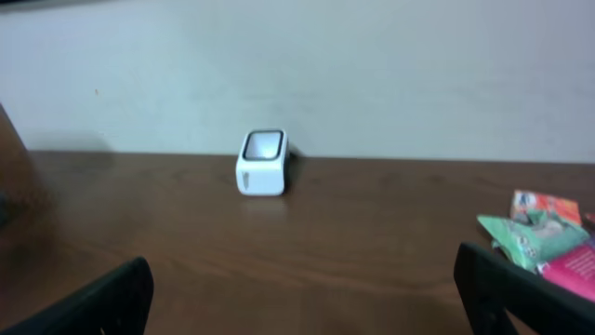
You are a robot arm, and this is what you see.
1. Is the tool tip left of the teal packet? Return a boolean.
True
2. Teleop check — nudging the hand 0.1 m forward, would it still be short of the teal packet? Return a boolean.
True
